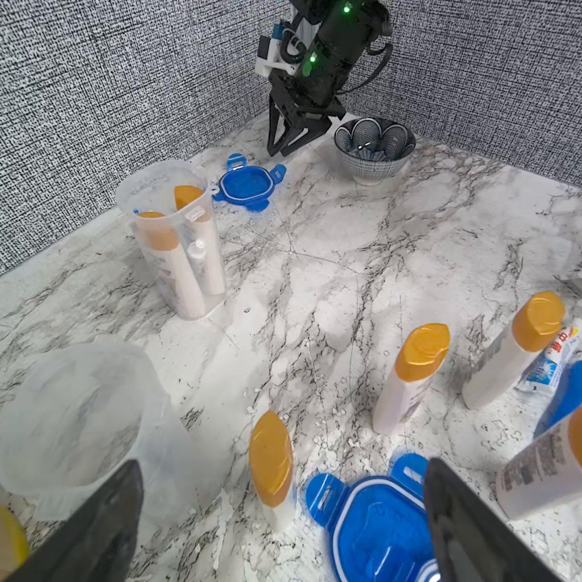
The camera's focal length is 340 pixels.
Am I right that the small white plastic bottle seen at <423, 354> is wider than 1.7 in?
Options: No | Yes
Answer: No
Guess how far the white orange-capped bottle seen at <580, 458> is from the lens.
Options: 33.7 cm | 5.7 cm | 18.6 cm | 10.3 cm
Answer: 18.6 cm
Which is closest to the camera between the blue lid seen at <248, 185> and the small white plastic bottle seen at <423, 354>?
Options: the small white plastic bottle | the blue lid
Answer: the small white plastic bottle
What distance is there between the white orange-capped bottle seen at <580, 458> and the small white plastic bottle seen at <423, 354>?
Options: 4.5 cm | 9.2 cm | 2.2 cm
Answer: 9.2 cm
